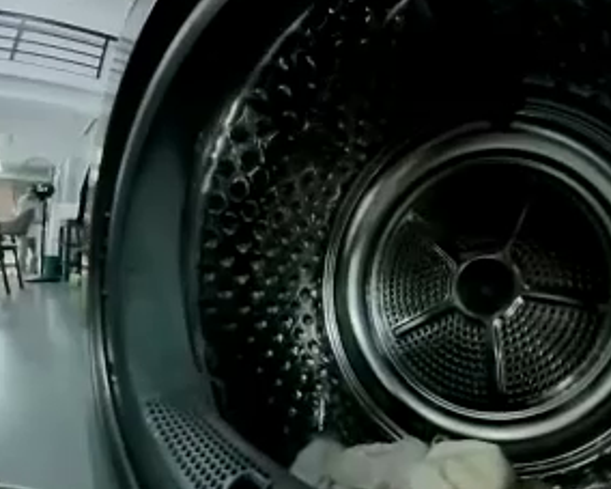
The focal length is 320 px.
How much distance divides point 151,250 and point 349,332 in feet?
1.352

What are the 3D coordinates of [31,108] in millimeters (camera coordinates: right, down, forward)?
(-3771, -2174, 3857)

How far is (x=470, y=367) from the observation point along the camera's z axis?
473 mm

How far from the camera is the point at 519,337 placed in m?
0.436

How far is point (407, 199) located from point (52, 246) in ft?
14.631

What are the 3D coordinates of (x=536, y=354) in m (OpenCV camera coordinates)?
(0.352, 0.145, 0.413)

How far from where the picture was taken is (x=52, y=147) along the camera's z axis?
13.989 feet

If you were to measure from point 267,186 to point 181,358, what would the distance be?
301 mm

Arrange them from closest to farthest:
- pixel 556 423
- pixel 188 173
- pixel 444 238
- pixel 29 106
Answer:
pixel 188 173 < pixel 556 423 < pixel 444 238 < pixel 29 106

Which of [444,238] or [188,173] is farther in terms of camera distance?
[444,238]

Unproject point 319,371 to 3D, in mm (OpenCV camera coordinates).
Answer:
(27, 229, 561)

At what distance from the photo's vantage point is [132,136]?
0.252 m

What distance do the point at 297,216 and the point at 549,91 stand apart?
44.1cm

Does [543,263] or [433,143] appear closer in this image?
[543,263]

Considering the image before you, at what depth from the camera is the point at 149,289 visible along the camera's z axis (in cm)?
28.5

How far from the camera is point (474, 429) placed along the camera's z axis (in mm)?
428

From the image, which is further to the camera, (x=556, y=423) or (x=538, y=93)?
(x=538, y=93)

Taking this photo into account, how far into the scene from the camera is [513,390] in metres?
0.420

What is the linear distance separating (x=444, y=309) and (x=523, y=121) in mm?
324

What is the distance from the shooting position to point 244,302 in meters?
0.481

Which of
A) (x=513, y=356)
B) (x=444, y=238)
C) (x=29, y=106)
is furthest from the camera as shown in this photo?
(x=29, y=106)

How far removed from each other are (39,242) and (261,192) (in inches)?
166.60

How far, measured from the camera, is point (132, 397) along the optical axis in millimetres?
235
